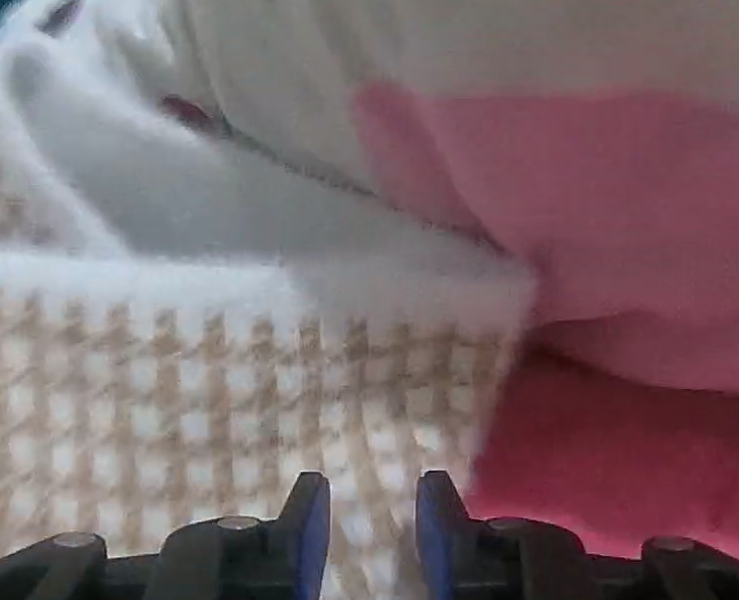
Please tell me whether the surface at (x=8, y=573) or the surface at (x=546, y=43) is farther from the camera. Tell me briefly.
The surface at (x=546, y=43), by depth.
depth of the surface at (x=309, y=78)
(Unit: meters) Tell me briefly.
I'd say 0.16 m.
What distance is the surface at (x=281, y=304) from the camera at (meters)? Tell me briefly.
Close to 0.17 m.
